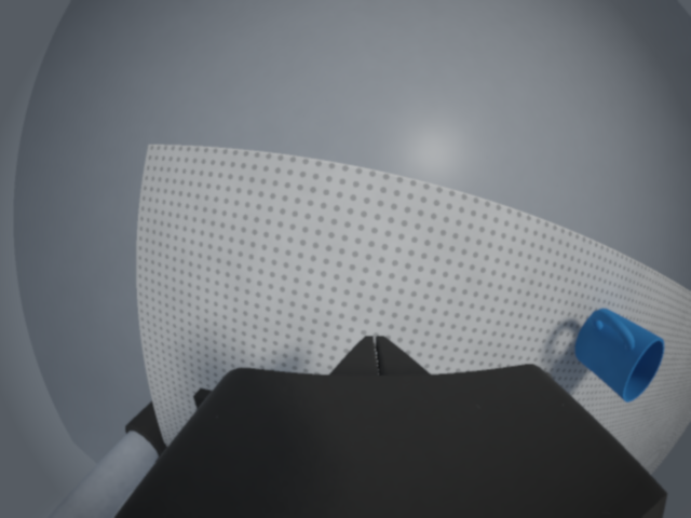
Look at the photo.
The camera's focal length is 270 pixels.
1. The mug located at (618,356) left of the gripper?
No
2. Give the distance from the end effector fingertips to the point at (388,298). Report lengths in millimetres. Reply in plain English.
Looks like 93 mm.
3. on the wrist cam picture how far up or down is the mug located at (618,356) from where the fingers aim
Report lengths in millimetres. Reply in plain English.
Offset is 50 mm down.
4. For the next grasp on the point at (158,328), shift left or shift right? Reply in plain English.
Left, judging by the image.
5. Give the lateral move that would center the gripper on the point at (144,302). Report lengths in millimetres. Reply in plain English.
Something like 251 mm to the left.
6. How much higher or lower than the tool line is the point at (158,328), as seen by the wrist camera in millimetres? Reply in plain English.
57 mm down in the tool frame.
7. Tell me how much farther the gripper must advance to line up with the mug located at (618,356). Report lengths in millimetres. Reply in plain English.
16 mm forward.
